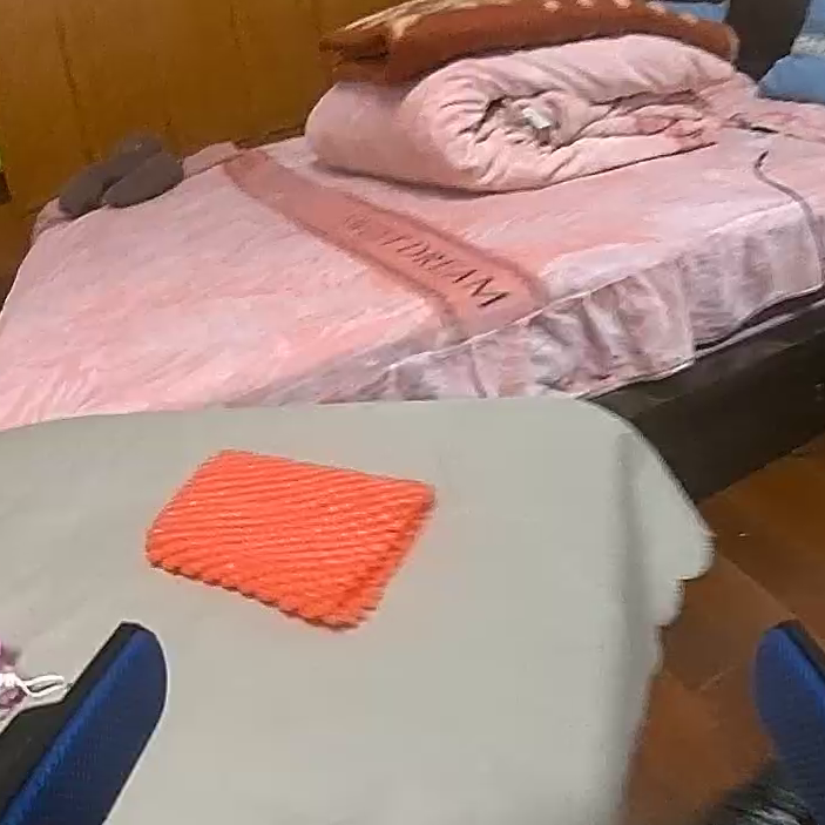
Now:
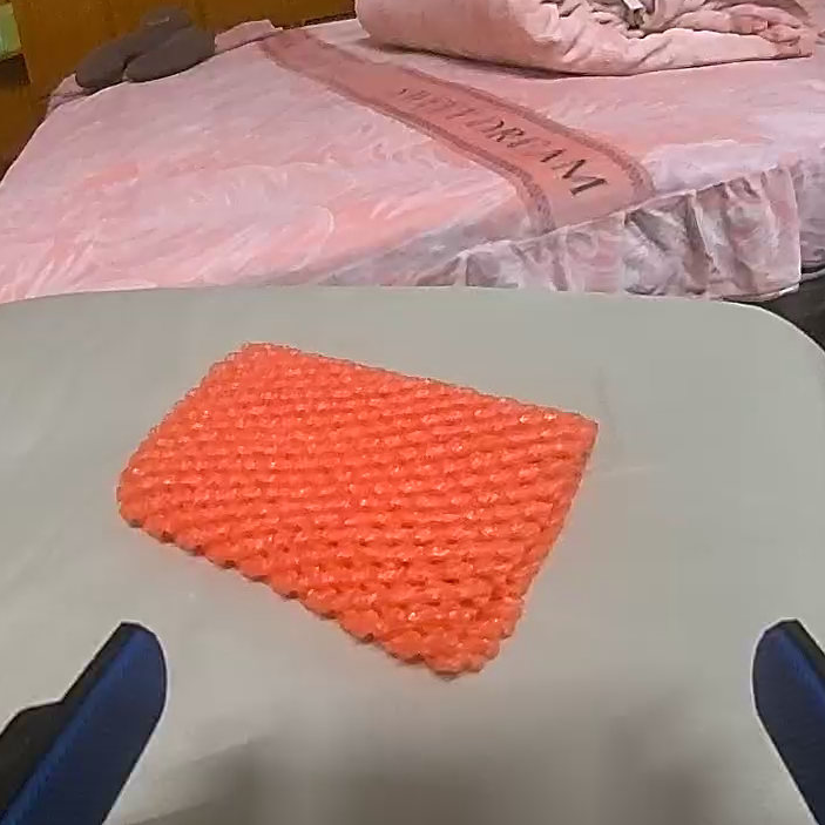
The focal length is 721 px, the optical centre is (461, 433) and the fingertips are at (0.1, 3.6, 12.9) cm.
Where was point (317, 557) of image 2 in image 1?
[265, 571]
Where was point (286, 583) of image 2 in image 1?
[248, 587]
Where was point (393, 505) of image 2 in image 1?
[308, 539]
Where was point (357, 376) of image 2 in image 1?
[291, 467]
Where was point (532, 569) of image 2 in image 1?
[389, 572]
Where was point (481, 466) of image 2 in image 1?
[358, 515]
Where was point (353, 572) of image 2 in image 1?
[284, 576]
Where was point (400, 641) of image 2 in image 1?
[308, 609]
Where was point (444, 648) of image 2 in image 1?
[331, 610]
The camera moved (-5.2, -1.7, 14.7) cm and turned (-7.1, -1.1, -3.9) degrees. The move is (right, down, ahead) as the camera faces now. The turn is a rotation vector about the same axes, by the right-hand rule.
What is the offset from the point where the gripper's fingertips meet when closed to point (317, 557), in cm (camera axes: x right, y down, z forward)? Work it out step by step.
In image 1: (265, 571)
Lens distortion: small
Corrected for the turn = (265, 571) rotated by (7.1, 1.1, 3.9) degrees = (277, 467)
Shift in y = 467 − 557 = -90 px
Pixels from centre = 467 − 433 = 34 px
Depth = (focal length × move down − pixels from centre × move ahead) / shift = (721 × (-1.7) − 34 × 14.7) / (-90) = (-1225.7 − 499.8) / (-90) = -1725.5 / (-90) = 19.2 cm
Right of the camera = (x − centre x) × depth / focal length = (317 − 461) × 19.2 / 721 = -3.8 cm
Down from the camera = (y − centre y) × depth / focal length = (557 − 433) × 19.2 / 721 = 3.3 cm
From the fingertips = (right, down, depth) − fingertips = (-3.8, 3.3, 19.2) − (0.1, 3.6, 12.9) = (-3.9, -0.3, 6.3) cm
Would closing now pinch that exact spot? no
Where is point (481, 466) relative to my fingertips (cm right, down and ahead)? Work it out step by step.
In image 1: (358, 515)
Lens distortion: small
Corrected for the turn = (358, 515) rotated by (7.1, 1.1, 3.9) degrees = (370, 419)
Shift in x = 370 − 481 = -111 px
Pixels from centre = 370 − 461 = -91 px
Depth = (focal length × move right − pixels from centre × move ahead) / shift = (721 × (-5.2) − (-91) × 14.7) / (-111) = (-3749.2 − (-1337.7)) / (-111) = -2411.5 / (-111) = 21.7 cm
Right of the camera = (x − centre x) × depth / focal length = (481 − 461) × 21.7 / 721 = 0.6 cm
Down from the camera = (y − centre y) × depth / focal length = (466 − 433) × 21.7 / 721 = 1.0 cm
From the fingertips = (right, down, depth) − fingertips = (0.6, 1.0, 21.7) − (0.1, 3.6, 12.9) = (0.5, -2.6, 8.8) cm
Would closing now pinch that exact spot? no
